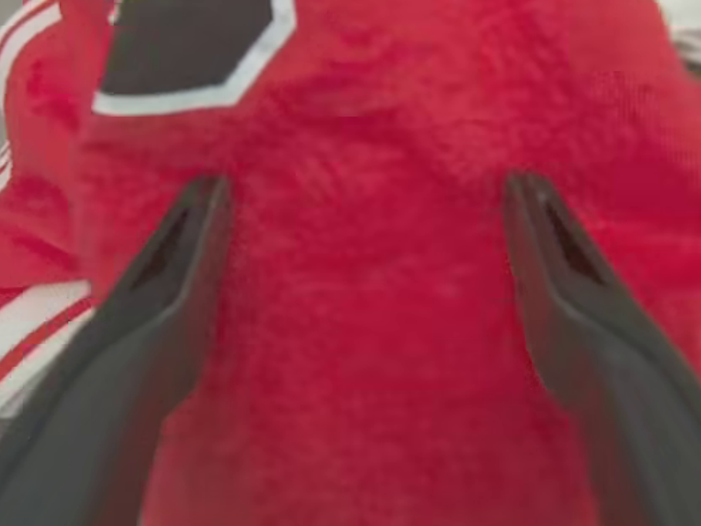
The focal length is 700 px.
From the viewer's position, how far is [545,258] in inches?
3.49

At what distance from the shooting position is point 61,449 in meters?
0.068

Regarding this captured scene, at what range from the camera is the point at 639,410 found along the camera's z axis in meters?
0.071

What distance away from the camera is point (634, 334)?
77mm

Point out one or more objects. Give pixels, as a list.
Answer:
- red shirt (427,90)

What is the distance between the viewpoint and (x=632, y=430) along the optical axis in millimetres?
70

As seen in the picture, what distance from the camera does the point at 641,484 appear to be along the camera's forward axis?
66 mm

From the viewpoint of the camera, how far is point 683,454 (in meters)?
0.067
